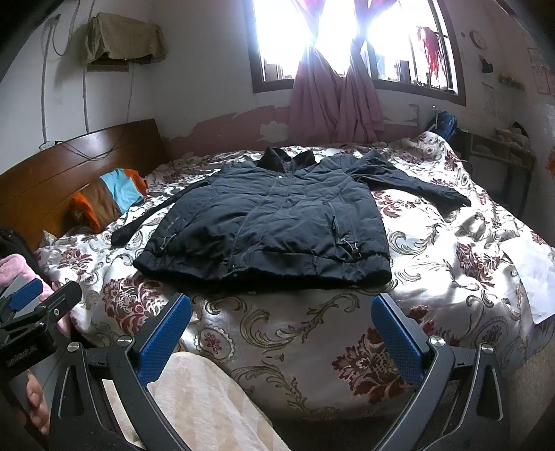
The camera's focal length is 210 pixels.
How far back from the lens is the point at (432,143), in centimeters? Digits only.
102.4
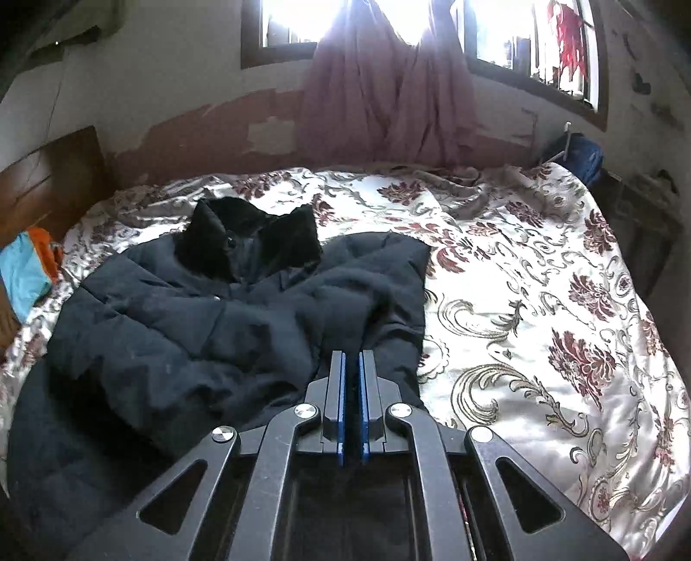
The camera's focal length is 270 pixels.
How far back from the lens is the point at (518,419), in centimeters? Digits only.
20.1
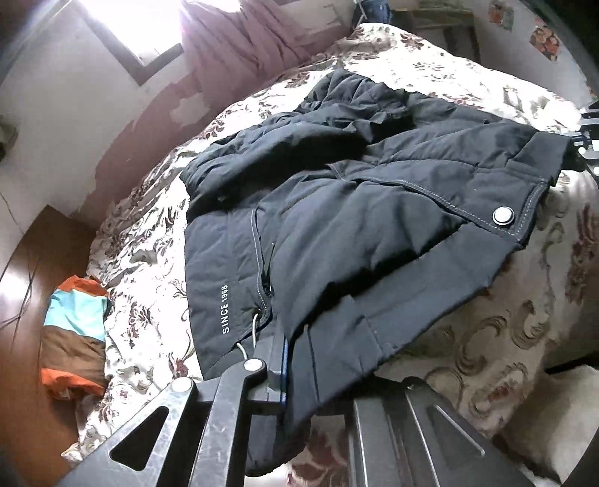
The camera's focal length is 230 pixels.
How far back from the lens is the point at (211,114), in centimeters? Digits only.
100.9
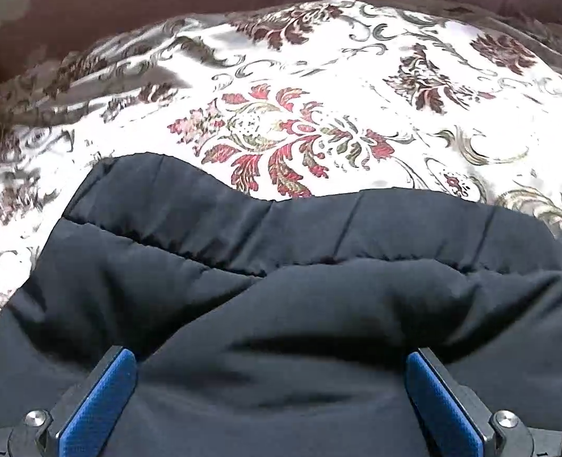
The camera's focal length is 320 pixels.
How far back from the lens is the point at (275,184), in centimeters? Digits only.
22.9
